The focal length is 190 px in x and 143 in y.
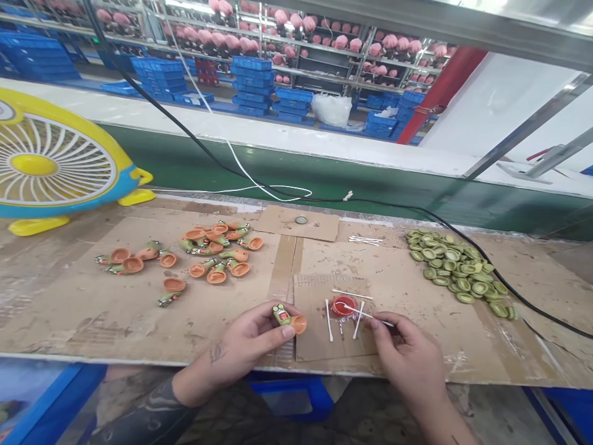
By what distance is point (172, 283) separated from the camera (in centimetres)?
33.4

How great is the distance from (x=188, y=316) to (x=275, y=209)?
0.33m

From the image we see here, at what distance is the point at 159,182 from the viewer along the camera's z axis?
22.44 inches

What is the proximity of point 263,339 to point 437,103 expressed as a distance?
214.0cm

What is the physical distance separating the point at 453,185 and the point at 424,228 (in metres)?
0.49

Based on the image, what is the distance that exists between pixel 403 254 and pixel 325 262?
0.640ft

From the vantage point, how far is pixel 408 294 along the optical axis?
36.8 centimetres

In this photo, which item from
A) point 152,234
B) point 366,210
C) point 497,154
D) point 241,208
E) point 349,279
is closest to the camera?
point 349,279

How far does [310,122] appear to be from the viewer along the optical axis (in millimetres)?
3148

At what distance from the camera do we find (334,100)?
2.87 m

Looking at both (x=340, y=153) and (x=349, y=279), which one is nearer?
(x=349, y=279)

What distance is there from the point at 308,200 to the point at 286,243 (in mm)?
220

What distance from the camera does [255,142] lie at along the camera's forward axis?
82.8 cm

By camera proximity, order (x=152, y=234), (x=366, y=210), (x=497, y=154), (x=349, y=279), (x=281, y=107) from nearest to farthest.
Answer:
(x=349, y=279)
(x=152, y=234)
(x=366, y=210)
(x=497, y=154)
(x=281, y=107)

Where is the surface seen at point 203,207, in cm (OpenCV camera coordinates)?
(-22.9, -5.0, 49.7)

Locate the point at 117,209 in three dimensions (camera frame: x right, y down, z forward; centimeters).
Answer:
(-40.8, -3.9, 47.0)

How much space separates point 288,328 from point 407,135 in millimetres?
2021

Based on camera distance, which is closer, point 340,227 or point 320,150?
point 340,227

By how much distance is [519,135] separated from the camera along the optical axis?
648 mm

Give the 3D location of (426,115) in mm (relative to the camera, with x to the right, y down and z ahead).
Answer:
(1014, -1105, 1449)

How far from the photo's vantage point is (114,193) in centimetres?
43.2

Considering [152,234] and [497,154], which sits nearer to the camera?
[152,234]

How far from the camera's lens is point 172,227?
1.430 ft
